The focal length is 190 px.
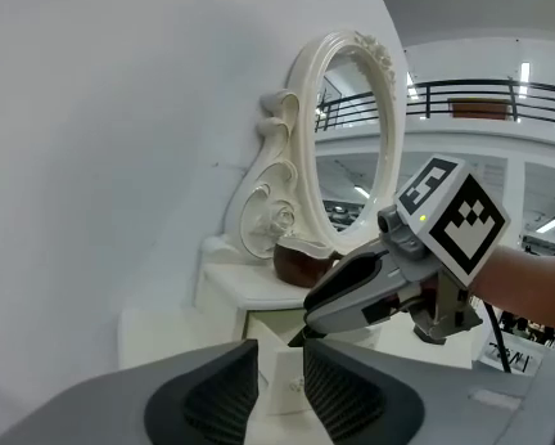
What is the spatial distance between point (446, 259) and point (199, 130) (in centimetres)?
34.9

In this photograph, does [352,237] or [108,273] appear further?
[352,237]

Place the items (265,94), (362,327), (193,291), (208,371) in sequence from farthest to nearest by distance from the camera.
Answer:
(265,94) → (193,291) → (362,327) → (208,371)

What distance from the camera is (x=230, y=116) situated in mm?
321

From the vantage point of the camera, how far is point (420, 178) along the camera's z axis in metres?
0.150

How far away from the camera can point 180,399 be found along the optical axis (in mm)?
41

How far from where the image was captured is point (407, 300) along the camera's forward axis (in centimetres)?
13.1

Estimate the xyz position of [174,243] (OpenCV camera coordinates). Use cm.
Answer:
(-16.4, 3.1, 28.6)

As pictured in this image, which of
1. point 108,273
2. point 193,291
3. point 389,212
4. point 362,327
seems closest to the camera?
point 362,327

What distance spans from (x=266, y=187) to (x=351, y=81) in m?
4.280

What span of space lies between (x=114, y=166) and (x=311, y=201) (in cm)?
34.9

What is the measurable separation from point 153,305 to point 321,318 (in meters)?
0.273

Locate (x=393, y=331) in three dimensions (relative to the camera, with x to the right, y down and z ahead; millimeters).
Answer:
(279, 253, 376)

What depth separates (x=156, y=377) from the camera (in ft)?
0.166

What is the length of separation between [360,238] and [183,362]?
0.609 m

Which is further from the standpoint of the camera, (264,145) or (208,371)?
(264,145)

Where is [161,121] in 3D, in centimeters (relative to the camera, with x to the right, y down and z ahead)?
(-17.2, -15.4, 25.3)

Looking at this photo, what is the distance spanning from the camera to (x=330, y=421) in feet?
0.196

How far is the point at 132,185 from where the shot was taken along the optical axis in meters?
0.240

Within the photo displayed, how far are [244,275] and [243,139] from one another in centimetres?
23.9

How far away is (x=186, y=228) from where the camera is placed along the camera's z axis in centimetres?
29.7

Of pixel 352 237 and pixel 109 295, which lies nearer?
pixel 109 295

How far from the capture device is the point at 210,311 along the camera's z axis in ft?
0.883
